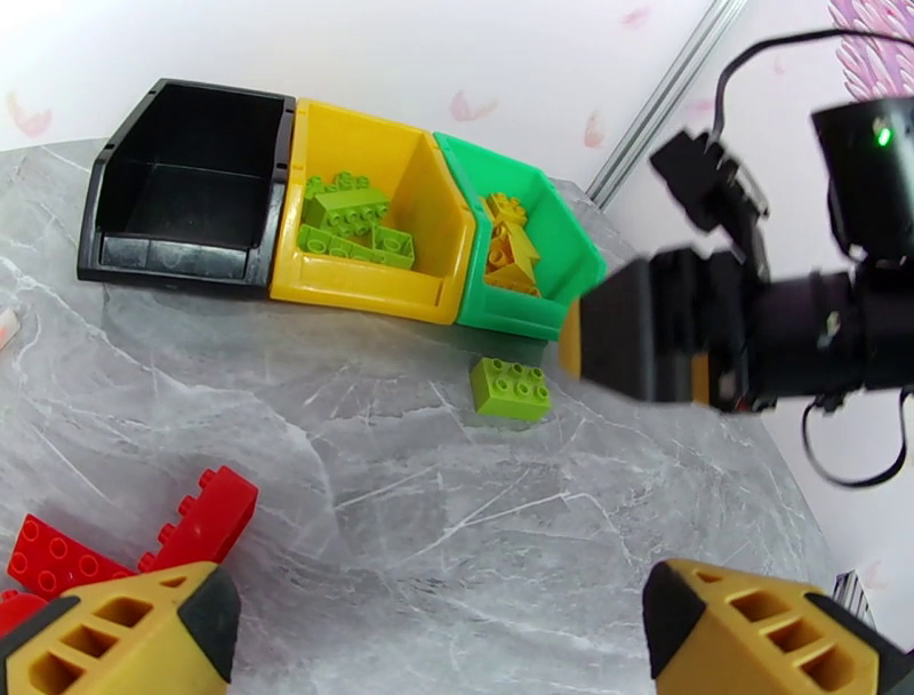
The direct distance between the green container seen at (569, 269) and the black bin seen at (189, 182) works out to 32.1 cm.
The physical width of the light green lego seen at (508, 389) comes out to 3.5 cm.
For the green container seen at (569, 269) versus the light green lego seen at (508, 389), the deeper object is the green container.
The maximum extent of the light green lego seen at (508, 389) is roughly 5.3 cm.
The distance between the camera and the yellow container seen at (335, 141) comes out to 35.9 cm.
